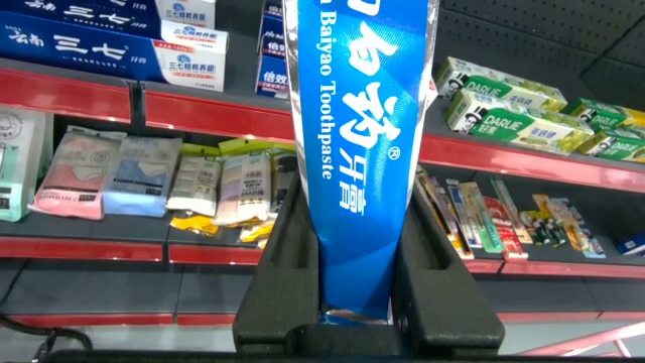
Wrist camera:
- Give the range difference of point (435,128) relative to point (371,169). I need it in cm.
- 37.7 cm
- Estimate the true distance between point (462,39) and point (256,109). I need it in cm.
- 50.1 cm
- What is the true 3D distance from point (194,192) to point (414,74)? I need it in cm.
- 69.9 cm
- Now find how far point (371,169) is from point (435,128). I need it in cm.
- 40.9 cm
